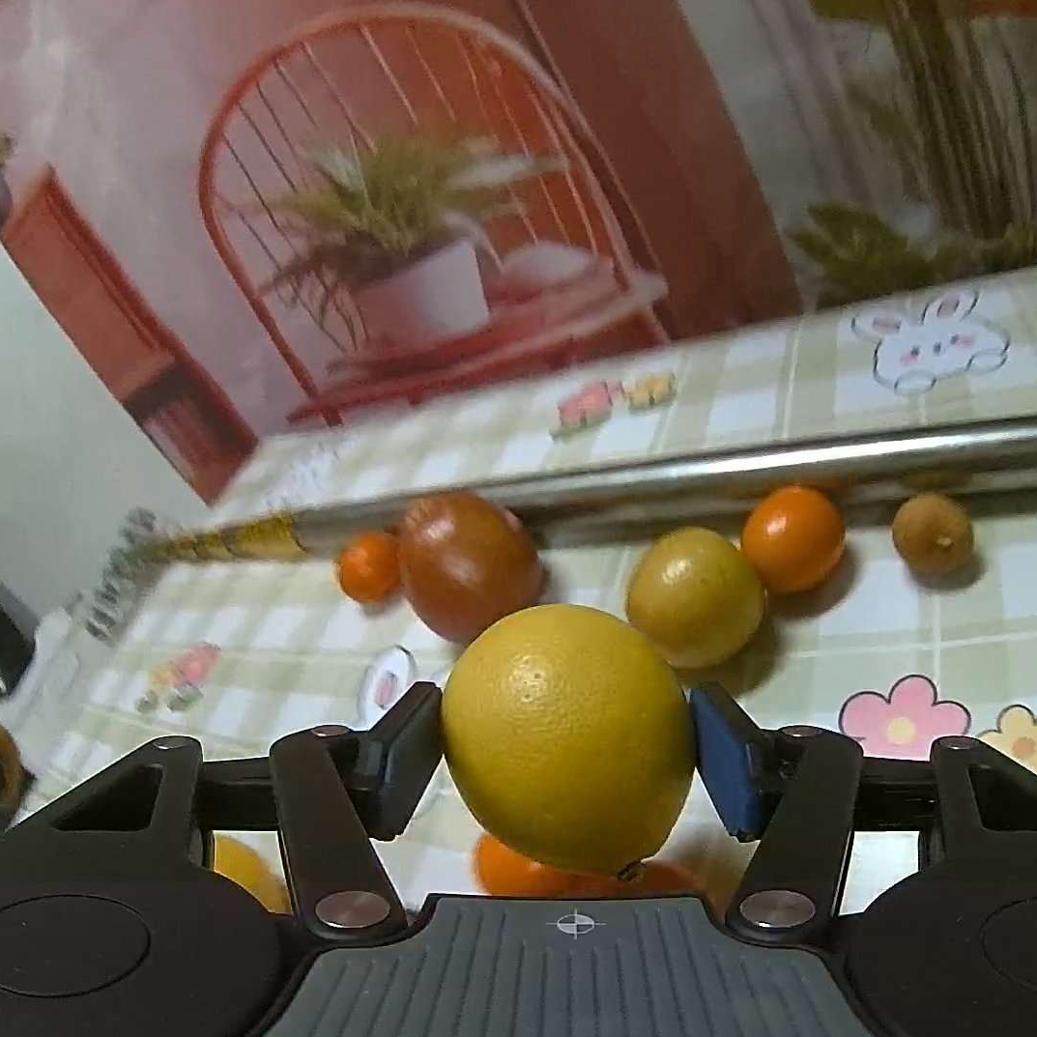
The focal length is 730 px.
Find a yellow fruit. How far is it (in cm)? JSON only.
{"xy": [564, 719], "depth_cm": 11.3}
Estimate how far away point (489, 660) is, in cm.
12.3
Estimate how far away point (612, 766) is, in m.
0.11
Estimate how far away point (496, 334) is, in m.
0.66
